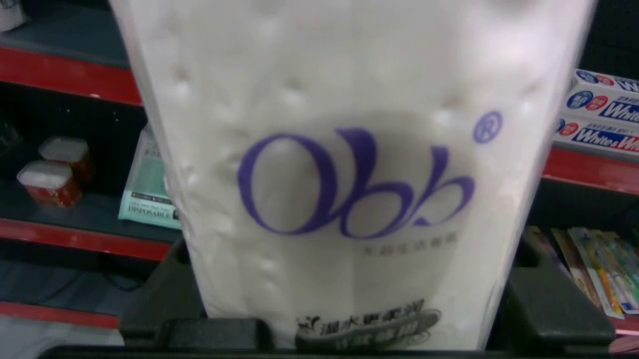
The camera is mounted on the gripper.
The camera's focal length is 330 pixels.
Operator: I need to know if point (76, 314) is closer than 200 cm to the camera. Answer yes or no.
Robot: Yes
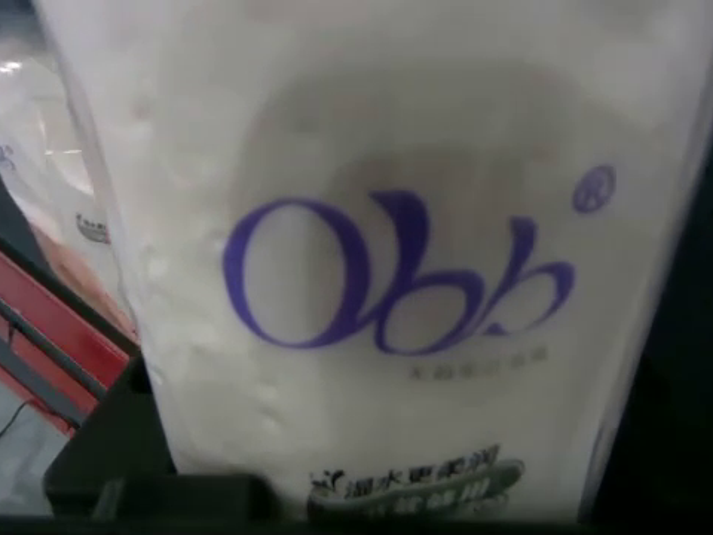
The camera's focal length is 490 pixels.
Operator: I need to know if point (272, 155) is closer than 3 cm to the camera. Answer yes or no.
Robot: No
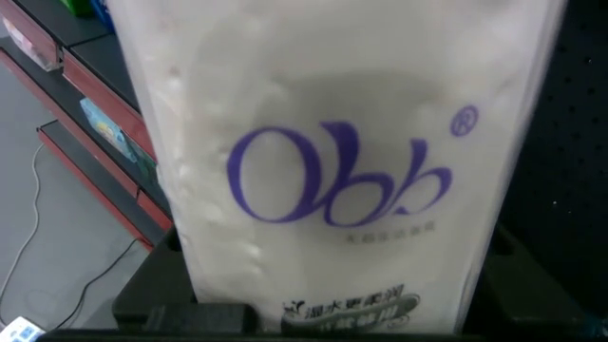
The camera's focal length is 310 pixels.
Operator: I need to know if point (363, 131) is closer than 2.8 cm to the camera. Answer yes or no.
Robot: No
